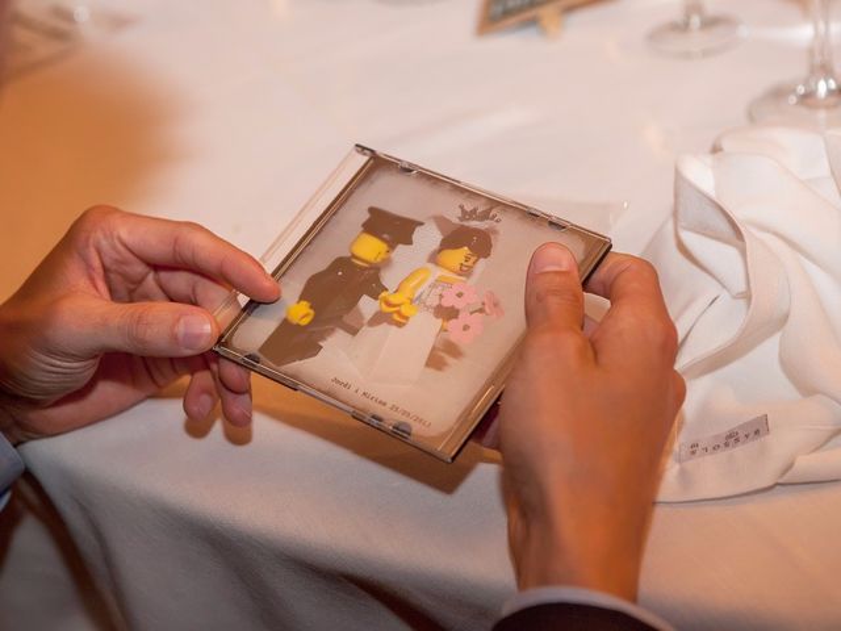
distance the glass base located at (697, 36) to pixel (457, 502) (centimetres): 45.2
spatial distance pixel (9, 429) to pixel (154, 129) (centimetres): 29.8
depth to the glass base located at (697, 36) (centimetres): 131.6
